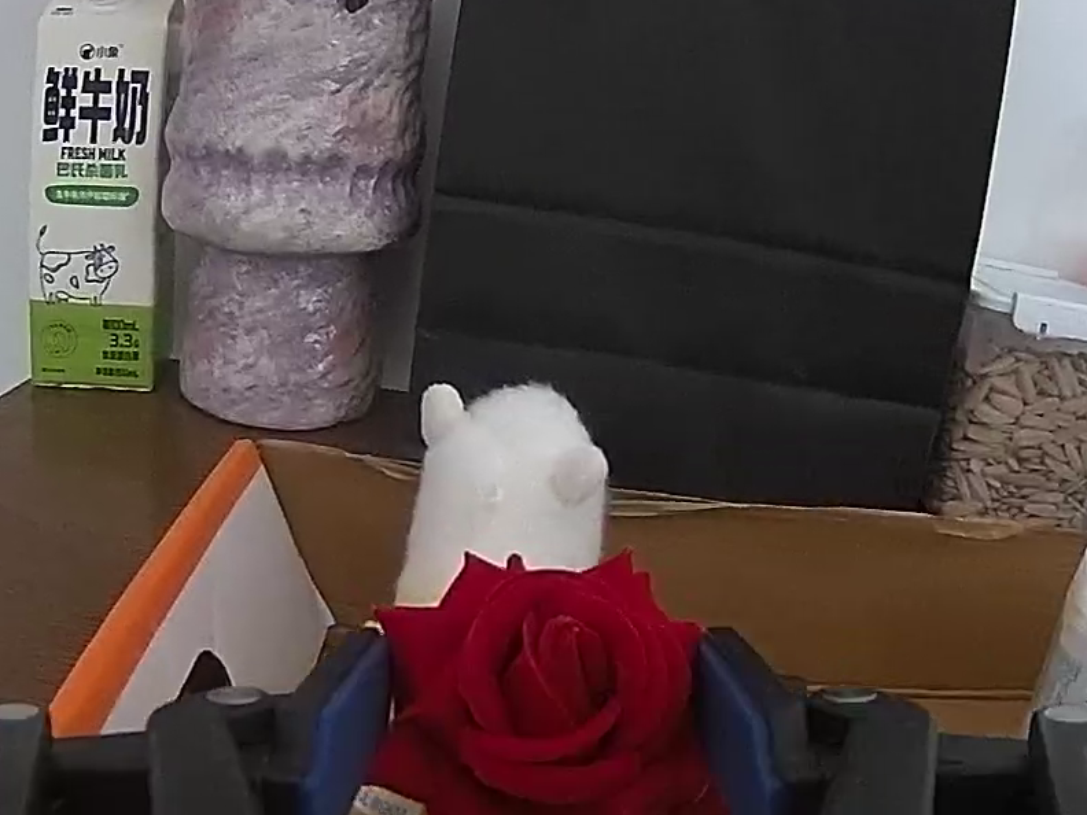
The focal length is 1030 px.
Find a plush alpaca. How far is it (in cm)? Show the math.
Position in the image: (512, 465)
Endpoints: (417, 494), (607, 497)
Apparent size = √((607 − 417)² + (497 − 494)²) = 190 px
True size ≈ 4.8 cm
Depth = focal length × true size ÷ apparent size = 1030 × 4.8 ÷ 190 = 26.0 cm
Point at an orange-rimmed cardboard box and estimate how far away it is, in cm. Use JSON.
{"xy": [283, 546], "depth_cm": 30.7}
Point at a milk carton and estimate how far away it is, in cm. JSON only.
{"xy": [100, 262], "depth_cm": 49.9}
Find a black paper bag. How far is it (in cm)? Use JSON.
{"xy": [733, 45], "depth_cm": 43.2}
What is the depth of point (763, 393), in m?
0.470
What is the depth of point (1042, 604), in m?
0.318
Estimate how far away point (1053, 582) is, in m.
0.315
